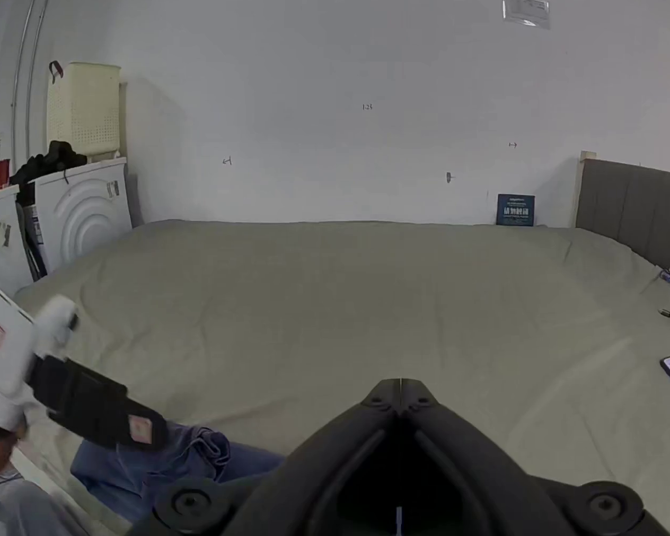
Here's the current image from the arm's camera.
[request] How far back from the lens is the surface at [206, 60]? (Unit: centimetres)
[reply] 113.8cm
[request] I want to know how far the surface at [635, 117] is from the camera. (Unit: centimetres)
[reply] 78.8cm
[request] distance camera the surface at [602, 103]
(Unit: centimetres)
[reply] 82.3cm
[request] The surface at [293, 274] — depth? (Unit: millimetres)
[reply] 729mm
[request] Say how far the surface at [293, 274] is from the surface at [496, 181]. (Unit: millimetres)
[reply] 924mm
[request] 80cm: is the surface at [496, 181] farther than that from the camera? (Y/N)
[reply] Y
